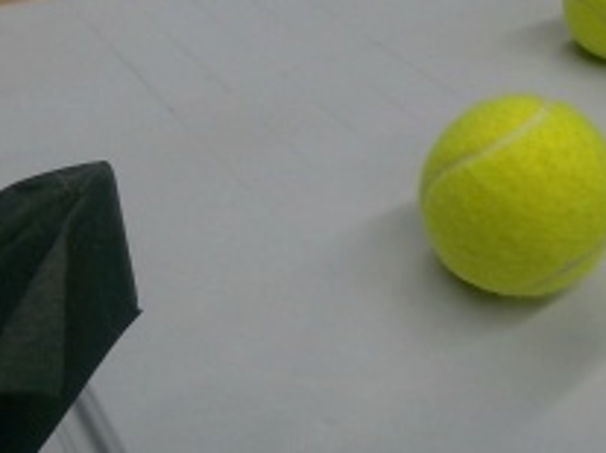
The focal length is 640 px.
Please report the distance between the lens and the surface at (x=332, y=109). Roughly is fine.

305 mm

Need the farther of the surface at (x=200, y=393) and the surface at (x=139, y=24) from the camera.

The surface at (x=139, y=24)

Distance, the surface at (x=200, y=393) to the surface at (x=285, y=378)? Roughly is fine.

25 mm

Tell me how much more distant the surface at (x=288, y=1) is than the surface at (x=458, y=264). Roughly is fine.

196 mm

